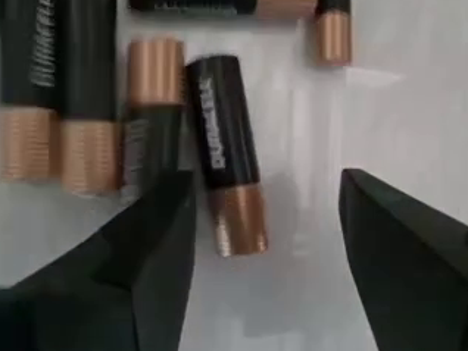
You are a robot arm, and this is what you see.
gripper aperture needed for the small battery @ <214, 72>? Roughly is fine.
13 millimeters
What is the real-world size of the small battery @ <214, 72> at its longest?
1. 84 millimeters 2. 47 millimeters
2.
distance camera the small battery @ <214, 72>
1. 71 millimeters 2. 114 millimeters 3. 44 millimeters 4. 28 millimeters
2.
